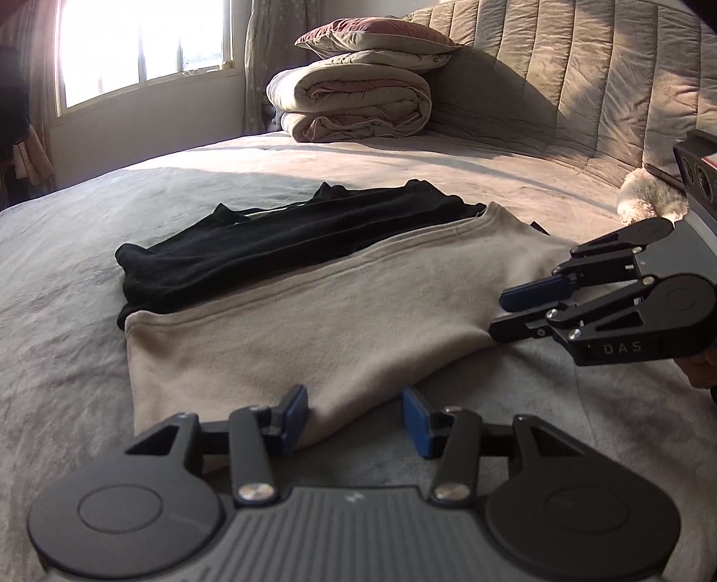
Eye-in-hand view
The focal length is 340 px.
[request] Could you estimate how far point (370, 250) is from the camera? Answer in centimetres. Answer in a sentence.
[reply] From where the picture was taken, point (370, 250) is about 27.6 cm away.
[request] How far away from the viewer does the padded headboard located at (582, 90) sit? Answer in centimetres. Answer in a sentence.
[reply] The z-distance from the camera to the padded headboard located at (582, 90) is 58.8 cm.
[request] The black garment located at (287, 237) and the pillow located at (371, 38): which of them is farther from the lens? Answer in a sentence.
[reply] Of the black garment located at (287, 237) and the pillow located at (371, 38), the camera is farther from the pillow.
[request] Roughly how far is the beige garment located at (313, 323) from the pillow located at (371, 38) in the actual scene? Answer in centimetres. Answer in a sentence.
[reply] Measured in 3D, the distance from the beige garment located at (313, 323) to the pillow located at (371, 38) is 110.0 cm.
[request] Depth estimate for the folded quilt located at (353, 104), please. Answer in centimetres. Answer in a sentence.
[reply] The distance between the lens and the folded quilt located at (353, 104) is 93.7 cm.
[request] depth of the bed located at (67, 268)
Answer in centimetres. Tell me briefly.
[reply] The depth of the bed located at (67, 268) is 31.1 cm.
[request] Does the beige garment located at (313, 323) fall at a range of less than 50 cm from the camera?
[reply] yes
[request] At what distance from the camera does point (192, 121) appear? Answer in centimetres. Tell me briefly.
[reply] Looking through the camera, point (192, 121) is about 189.2 cm away.
